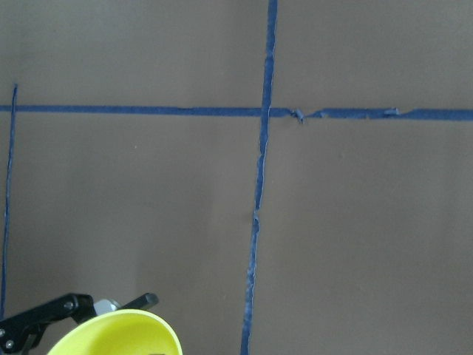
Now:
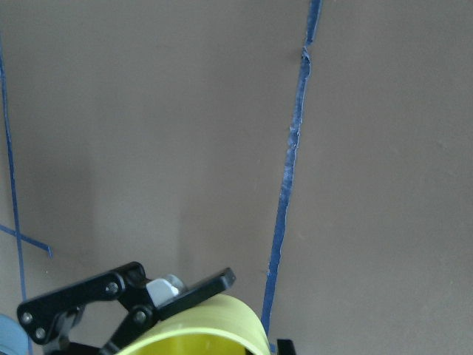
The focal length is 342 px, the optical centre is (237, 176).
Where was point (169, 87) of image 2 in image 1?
[152, 235]
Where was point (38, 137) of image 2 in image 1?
[34, 271]
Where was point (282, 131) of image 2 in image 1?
[242, 272]
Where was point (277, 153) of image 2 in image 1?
[238, 290]
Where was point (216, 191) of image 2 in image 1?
[190, 323]
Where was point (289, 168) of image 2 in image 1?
[248, 303]
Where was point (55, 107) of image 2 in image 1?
[52, 246]
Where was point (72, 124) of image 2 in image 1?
[66, 261]
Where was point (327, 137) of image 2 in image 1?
[276, 279]
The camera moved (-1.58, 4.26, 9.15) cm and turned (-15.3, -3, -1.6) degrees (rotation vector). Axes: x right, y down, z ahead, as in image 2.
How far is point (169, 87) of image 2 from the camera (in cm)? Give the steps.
Same point in image 1: (152, 235)
Lens distortion: small
Without the rotation = (152, 235) rotated by (15.3, 3, 1.6) degrees = (171, 141)
Disparity in y = 141 - 87 = 54 px
Pixels from centre = 141 - 176 = -35 px
Depth = (focal length * move down - pixels from centre * move ahead) / disparity = (342 * 4.26 - (-35) * 9.15) / 54 = (1456.92 - (-320.25)) / 54 = 1777.17 / 54 = 32.9 cm
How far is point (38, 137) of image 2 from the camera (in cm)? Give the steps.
Same point in image 1: (34, 271)
Lens distortion: small
Without the rotation = (34, 271) rotated by (15.3, 3, 1.6) degrees = (63, 171)
Disparity in y = 171 - 137 = 34 px
Pixels from centre = 171 - 176 = -5 px
Depth = (focal length * move down - pixels from centre * move ahead) / disparity = (342 * 4.26 - (-5) * 9.15) / 34 = (1456.92 - (-45.75)) / 34 = 1502.67 / 34 = 44.2 cm
